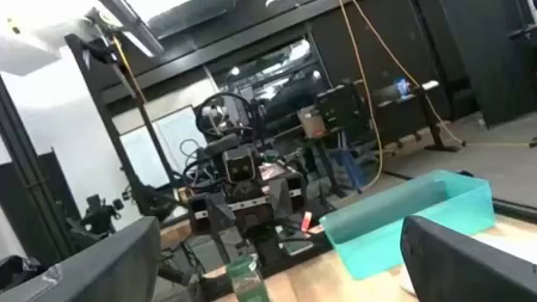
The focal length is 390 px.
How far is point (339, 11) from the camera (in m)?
4.633
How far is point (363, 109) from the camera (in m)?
4.301
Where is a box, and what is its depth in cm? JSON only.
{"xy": [458, 208], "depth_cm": 58.5}
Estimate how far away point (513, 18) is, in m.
4.220
